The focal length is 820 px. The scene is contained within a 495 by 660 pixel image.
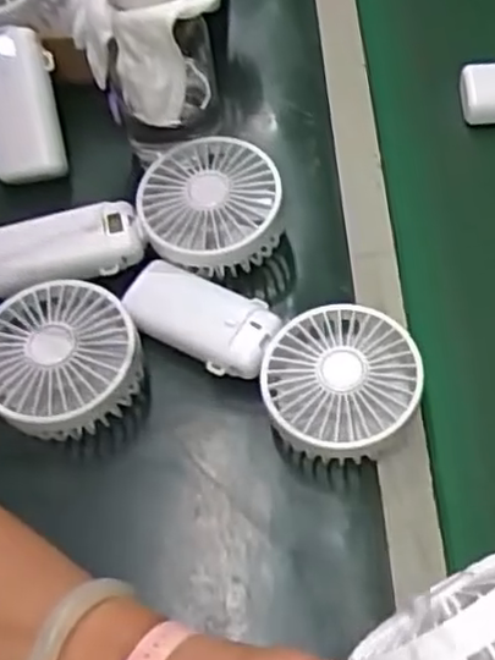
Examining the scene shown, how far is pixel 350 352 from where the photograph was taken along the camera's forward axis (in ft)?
1.477

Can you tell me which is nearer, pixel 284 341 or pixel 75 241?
pixel 284 341

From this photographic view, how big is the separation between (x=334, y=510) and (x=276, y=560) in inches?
1.60

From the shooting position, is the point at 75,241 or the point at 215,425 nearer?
the point at 215,425

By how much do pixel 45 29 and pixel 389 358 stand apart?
323mm

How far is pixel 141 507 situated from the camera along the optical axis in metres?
0.452

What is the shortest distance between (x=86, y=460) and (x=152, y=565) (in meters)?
0.072

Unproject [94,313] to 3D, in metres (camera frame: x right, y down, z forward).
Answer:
(-0.085, -0.009, 0.474)

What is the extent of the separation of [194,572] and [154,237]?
0.656ft

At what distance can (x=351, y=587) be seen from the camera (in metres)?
0.416

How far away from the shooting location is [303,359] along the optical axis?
1.496 ft

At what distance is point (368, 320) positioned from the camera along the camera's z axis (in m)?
0.466

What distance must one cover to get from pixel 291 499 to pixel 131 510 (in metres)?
0.088

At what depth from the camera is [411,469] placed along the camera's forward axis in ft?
1.510

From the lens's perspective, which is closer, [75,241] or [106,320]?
[106,320]

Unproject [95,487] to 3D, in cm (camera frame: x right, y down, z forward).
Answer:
(-8.3, 8.7, 45.8)

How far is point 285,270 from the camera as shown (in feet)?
1.746

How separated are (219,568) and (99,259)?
0.200m

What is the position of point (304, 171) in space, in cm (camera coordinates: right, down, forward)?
(3.8, -10.2, 54.0)

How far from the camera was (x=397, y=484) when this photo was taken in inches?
18.20

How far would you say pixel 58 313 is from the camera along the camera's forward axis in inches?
19.07
